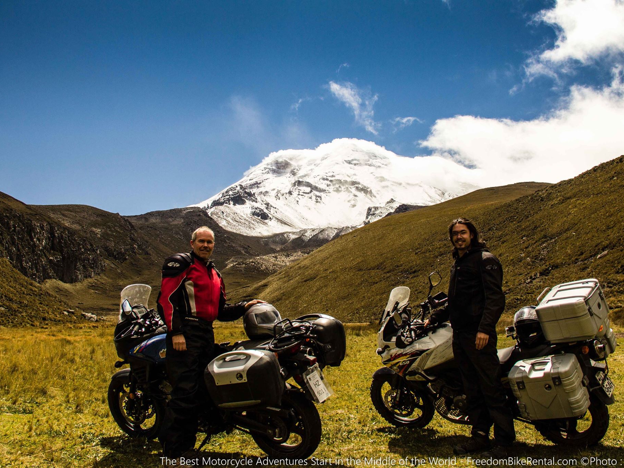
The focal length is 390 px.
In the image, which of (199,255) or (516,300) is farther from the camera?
(516,300)

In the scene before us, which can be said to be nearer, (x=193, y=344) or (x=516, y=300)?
(x=193, y=344)

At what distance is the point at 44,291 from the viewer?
42115mm

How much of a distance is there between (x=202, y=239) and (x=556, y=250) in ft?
146

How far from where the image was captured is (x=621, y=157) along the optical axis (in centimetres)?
5140

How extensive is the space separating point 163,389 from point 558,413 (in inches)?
208

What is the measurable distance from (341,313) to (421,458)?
49.6m

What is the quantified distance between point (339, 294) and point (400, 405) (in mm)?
54668

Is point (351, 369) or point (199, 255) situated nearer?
point (199, 255)

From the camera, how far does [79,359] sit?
958cm

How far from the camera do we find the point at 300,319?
569 centimetres

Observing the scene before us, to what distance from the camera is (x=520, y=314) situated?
5.42 metres

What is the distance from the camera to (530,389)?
4816mm

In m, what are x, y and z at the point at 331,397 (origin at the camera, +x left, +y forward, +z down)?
(-0.41, 8.22, 3.45)

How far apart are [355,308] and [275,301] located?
22.7 m

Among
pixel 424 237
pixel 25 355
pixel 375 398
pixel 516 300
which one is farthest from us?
pixel 424 237

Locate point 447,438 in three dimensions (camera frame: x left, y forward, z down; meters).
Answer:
(-2.03, 5.75, 3.04)

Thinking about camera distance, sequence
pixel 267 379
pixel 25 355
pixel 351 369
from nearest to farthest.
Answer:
1. pixel 267 379
2. pixel 25 355
3. pixel 351 369

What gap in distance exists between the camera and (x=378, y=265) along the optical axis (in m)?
64.3

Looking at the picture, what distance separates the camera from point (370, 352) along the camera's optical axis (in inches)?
544

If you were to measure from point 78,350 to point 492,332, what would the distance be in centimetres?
1010

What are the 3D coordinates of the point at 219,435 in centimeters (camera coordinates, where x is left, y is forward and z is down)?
(140, 600, 307)

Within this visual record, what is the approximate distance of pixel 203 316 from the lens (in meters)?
5.21
